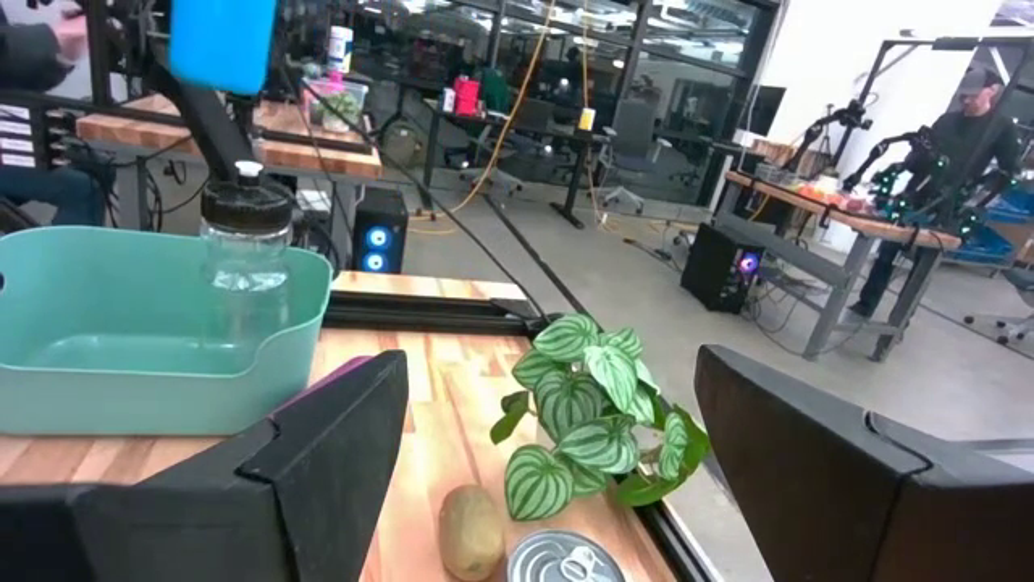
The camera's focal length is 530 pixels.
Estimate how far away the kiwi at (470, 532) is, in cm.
39.0
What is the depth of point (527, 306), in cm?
81.1
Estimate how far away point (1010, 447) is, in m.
2.507
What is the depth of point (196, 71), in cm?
42.9
